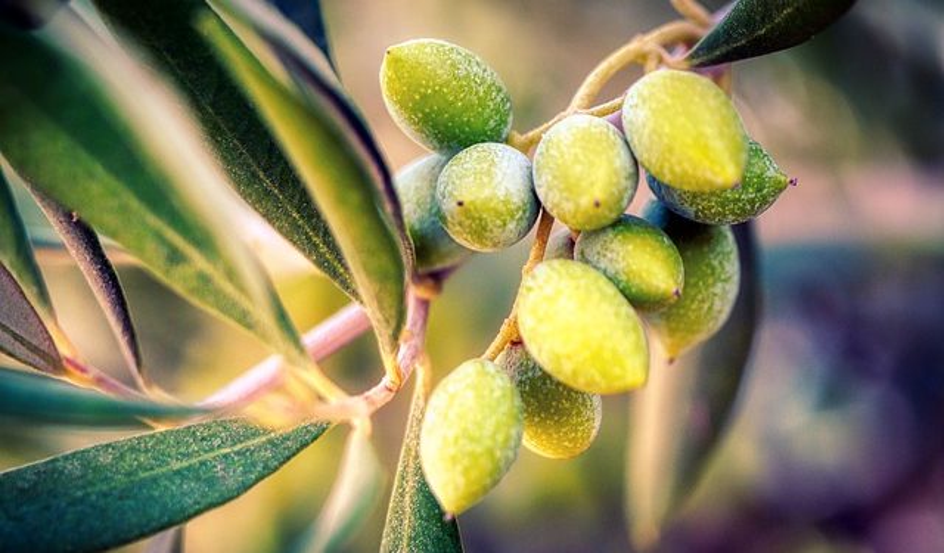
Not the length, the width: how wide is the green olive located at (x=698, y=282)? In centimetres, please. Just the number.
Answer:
1.5
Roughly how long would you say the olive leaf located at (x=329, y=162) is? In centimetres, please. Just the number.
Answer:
5.1
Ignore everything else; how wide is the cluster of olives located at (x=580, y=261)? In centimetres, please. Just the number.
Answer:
5.2
